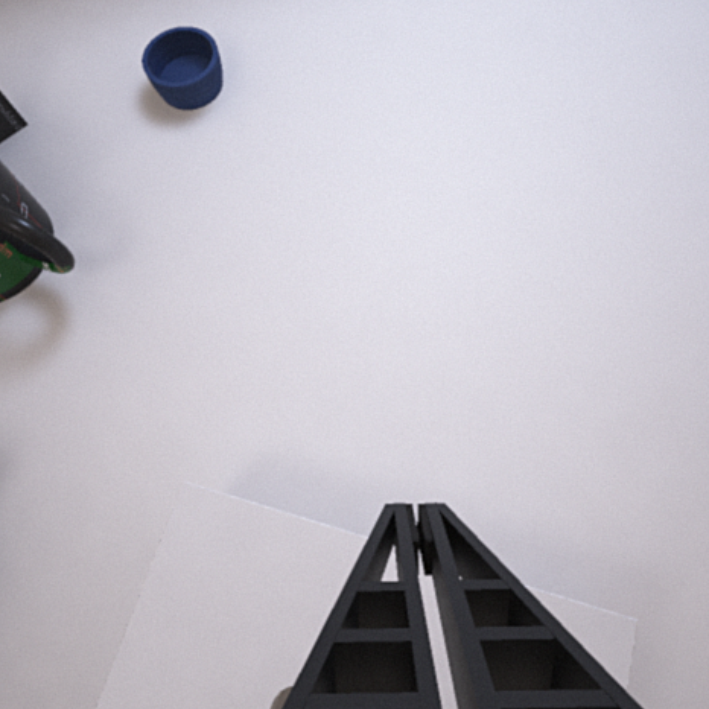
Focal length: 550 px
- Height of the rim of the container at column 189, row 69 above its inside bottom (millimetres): 15
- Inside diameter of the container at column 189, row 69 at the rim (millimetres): 40
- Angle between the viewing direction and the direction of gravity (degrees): 22
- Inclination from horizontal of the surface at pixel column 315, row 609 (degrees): 0
